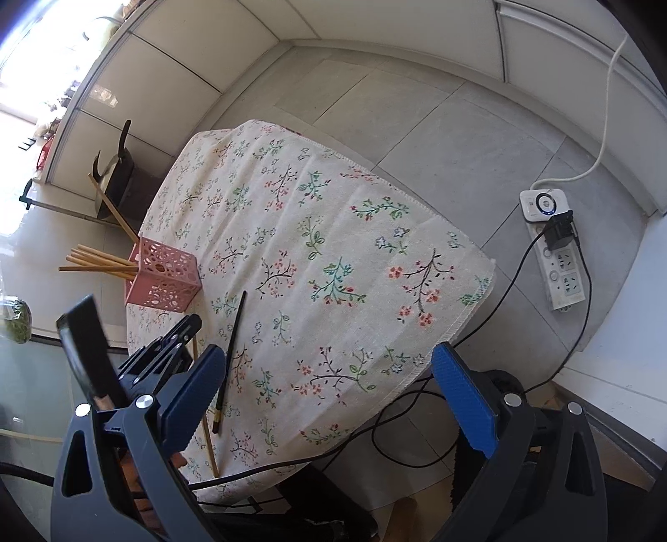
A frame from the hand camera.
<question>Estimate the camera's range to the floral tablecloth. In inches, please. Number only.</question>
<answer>8.8</answer>
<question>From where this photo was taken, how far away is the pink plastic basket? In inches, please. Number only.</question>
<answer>11.6</answer>
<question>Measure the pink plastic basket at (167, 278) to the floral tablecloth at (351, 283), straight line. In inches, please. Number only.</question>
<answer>9.7</answer>
